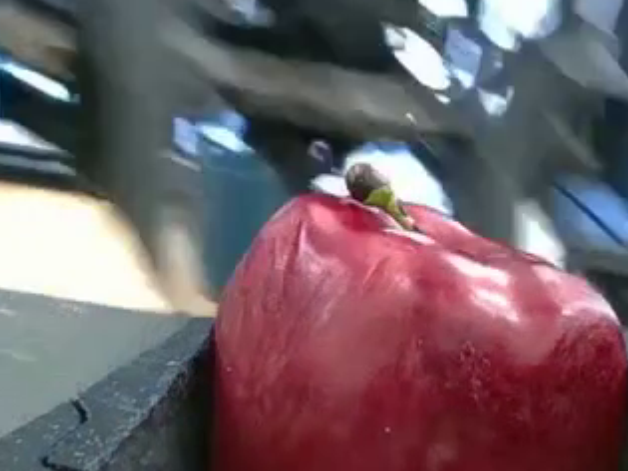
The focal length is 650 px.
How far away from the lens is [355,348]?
7.8cm

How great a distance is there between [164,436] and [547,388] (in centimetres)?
4.6

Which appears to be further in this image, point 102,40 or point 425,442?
point 102,40

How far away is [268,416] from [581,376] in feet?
0.131

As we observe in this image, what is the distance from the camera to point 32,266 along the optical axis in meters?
0.488

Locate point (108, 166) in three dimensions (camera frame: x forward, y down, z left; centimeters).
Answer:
(17.1, -1.8, 5.4)

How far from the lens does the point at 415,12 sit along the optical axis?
18.9 cm

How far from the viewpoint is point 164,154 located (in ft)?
0.548

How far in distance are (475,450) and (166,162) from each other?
0.382ft

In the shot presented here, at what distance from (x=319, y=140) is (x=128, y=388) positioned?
128 mm

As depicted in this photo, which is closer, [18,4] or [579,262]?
[18,4]

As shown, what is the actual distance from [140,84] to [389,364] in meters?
0.112

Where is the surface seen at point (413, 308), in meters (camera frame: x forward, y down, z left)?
(0.078, 0.009, -0.012)

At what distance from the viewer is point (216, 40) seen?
16.6 centimetres

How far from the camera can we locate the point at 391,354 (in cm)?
7.7

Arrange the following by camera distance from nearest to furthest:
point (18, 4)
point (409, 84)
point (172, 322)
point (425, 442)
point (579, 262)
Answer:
point (425, 442) < point (18, 4) < point (409, 84) < point (172, 322) < point (579, 262)

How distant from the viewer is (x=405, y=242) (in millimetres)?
87

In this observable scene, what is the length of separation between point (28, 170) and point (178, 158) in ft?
1.767

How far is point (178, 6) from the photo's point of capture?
15.6 cm

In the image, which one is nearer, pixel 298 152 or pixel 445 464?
pixel 445 464

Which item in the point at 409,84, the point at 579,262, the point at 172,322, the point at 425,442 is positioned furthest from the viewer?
the point at 579,262

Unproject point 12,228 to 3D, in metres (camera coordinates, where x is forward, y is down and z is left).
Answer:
(0.549, -0.006, 0.252)

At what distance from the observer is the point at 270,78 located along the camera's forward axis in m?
0.178
